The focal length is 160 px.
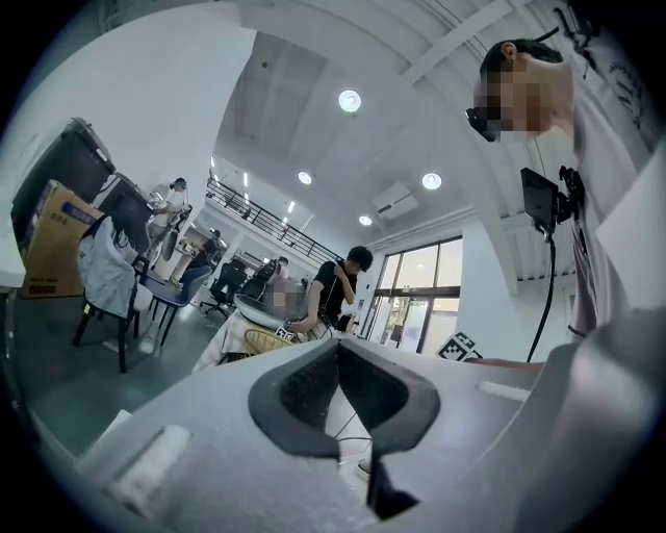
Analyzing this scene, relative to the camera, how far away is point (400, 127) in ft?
11.00

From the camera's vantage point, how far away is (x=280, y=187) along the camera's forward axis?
601.1 centimetres

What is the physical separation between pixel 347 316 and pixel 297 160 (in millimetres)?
6421

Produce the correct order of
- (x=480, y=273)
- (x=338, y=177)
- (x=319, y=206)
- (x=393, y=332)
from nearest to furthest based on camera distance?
(x=480, y=273)
(x=393, y=332)
(x=338, y=177)
(x=319, y=206)

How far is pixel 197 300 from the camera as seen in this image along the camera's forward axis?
2.63 metres

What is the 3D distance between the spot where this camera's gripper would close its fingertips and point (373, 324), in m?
5.68

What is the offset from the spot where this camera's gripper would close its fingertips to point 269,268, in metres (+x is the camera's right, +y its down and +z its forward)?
(-1.030, 0.016, 2.156)

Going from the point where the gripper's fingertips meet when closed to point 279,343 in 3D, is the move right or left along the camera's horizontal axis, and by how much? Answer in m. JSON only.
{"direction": "left", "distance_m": 0.352}

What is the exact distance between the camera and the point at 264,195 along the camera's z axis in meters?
6.16

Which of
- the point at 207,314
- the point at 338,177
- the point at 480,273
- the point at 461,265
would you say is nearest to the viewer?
the point at 207,314

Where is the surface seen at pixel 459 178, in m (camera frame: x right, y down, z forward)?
(3.459, -2.400, 3.448)

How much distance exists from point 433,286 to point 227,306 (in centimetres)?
555.0

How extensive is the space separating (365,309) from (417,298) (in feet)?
6.46

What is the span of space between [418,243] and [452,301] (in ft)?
8.47

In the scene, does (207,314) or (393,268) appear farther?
(393,268)

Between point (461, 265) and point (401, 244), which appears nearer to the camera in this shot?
point (461, 265)

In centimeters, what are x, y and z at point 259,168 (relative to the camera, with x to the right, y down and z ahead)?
(-318.4, -395.1, 554.4)

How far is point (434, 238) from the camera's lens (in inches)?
195.57

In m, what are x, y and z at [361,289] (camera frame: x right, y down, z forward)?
(1.021, 1.084, 6.330)

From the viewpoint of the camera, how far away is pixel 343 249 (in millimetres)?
7423

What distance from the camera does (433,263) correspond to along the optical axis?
15.376 ft

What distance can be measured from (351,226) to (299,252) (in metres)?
2.77

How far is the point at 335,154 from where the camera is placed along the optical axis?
4.83 meters

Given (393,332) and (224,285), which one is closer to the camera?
(224,285)

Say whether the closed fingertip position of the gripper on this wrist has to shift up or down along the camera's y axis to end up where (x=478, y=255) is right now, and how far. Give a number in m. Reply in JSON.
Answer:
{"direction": "up", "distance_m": 0.254}

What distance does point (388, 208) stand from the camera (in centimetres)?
475.8

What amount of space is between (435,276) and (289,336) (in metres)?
4.82
